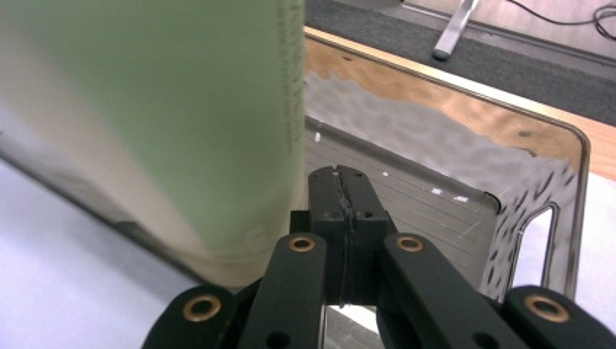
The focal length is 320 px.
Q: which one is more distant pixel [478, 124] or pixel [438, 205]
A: pixel [438, 205]
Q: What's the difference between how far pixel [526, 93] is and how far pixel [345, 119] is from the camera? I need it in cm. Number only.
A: 91.1
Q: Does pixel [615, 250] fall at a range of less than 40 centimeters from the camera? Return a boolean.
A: true
